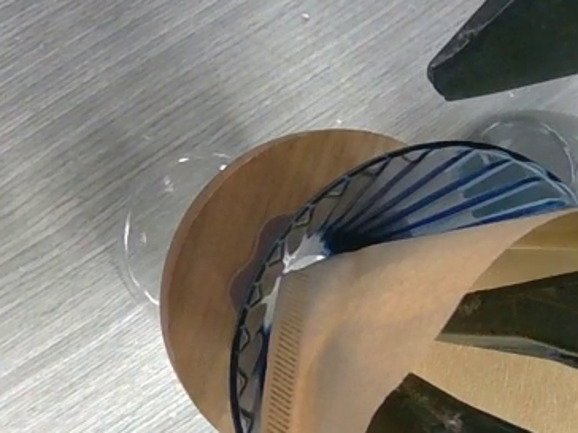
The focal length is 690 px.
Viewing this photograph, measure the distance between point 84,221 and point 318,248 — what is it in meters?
0.165

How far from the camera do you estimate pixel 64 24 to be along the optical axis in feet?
0.987

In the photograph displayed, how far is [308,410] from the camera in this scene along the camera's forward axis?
0.127 metres

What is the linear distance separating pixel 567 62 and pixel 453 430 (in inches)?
4.04

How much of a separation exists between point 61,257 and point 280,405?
0.667 feet

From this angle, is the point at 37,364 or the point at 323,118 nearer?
the point at 37,364

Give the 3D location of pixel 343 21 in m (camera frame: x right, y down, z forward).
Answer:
(0.025, -0.094, 0.350)

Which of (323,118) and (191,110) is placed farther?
(323,118)

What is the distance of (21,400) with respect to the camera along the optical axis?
0.309 m

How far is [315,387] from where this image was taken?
13.0 centimetres

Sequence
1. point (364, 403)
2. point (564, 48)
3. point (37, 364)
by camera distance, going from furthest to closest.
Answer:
point (37, 364) > point (564, 48) > point (364, 403)

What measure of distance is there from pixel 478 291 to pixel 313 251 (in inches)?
2.06

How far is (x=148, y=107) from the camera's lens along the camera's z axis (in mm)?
319

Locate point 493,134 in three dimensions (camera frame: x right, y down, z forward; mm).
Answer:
(105, -42, 387)

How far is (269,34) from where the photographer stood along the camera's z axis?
337 millimetres

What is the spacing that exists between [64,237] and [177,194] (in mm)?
57

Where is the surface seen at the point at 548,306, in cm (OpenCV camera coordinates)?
(4.3, 1.6, 12.3)

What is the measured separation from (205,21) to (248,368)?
8.74 inches

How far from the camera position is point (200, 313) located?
7.36 inches

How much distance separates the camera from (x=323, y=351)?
0.446 ft

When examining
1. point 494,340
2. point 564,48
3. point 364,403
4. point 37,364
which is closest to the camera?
point 364,403

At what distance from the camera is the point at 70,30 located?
0.991ft

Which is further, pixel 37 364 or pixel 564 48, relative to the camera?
pixel 37 364
